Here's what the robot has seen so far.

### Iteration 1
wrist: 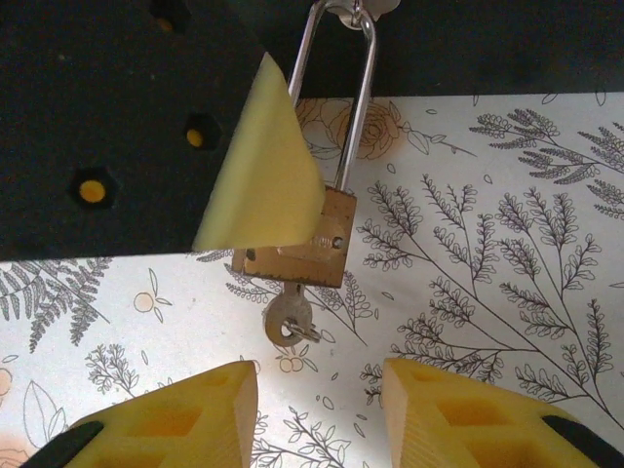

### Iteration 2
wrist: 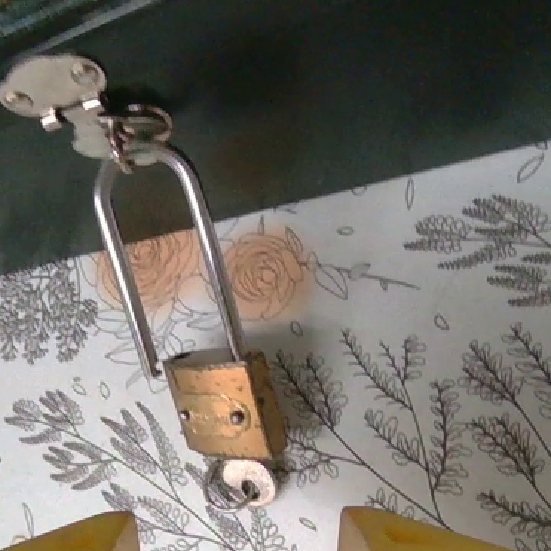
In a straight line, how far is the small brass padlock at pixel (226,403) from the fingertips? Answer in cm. 4.8cm
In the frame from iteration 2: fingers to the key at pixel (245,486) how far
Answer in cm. 6.3cm
